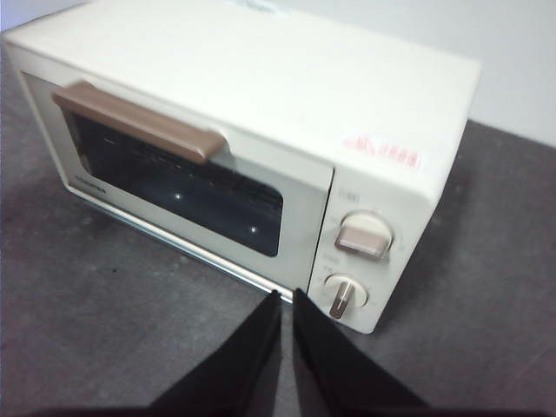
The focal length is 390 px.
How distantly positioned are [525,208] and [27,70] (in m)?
0.586

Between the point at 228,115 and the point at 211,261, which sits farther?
the point at 211,261

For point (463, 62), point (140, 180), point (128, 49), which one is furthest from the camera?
point (140, 180)

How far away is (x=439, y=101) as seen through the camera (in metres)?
0.301

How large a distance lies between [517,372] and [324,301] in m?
0.198

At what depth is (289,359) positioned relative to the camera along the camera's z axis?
0.358 m

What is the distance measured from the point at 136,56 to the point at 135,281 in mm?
218

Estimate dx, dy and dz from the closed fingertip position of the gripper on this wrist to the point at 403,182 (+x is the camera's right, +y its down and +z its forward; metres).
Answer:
(0.069, -0.045, 0.108)

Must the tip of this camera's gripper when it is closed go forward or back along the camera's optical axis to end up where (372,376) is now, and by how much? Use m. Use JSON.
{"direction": "back", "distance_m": 0.050}

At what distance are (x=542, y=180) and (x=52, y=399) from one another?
649mm

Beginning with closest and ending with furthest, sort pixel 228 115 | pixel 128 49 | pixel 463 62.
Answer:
pixel 228 115
pixel 128 49
pixel 463 62

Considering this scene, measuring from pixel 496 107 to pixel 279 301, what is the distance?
65.9cm

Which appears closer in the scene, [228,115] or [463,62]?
[228,115]

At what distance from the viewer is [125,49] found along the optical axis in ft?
1.031

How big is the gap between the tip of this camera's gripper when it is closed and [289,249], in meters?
0.205

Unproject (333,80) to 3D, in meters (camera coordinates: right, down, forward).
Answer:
(0.038, -0.100, 0.310)

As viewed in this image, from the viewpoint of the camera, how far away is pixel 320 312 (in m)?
0.104

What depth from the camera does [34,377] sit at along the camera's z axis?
0.327 meters

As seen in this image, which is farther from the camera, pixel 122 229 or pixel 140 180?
pixel 122 229

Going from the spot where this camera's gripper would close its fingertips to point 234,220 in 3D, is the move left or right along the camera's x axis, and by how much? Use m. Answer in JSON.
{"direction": "left", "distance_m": 0.045}

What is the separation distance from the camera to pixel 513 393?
13.96 inches

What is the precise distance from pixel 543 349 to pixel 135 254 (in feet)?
1.402

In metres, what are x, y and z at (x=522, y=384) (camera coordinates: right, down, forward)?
(0.219, 0.163, 0.361)

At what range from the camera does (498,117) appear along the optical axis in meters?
0.651

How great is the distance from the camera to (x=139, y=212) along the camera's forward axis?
0.408 meters

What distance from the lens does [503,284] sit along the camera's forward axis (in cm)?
43.9

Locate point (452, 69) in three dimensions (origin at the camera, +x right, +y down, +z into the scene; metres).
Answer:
(0.145, -0.120, 0.341)
